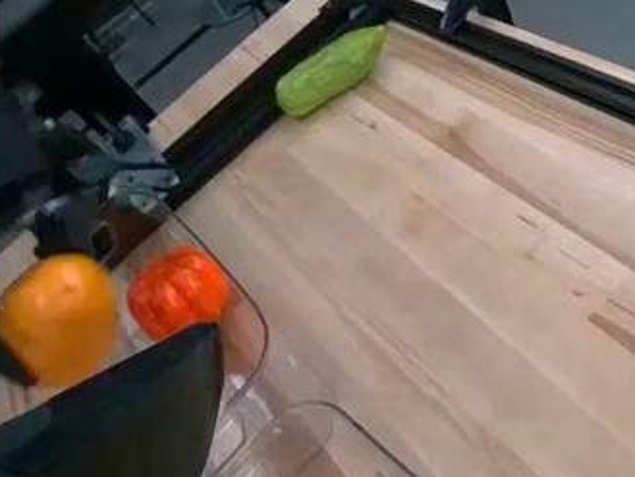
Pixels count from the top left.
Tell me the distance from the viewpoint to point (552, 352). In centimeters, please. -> about 37.6 centimeters
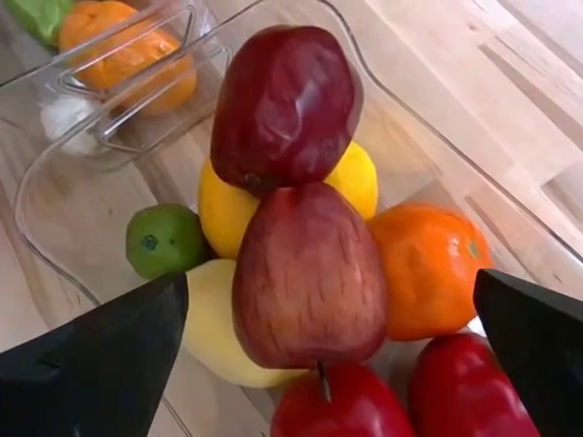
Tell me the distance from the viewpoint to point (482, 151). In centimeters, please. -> about 27.4 centimeters
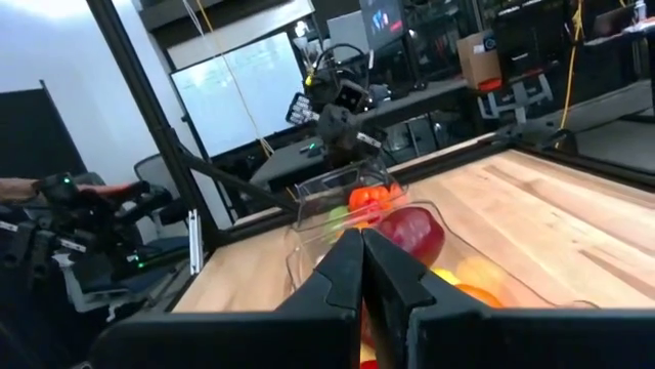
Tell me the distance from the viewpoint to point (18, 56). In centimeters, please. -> about 242.9 centimeters
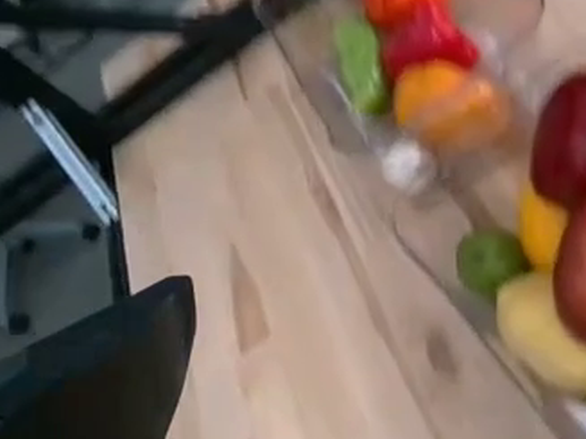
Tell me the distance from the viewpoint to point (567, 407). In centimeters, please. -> about 33.3 centimeters
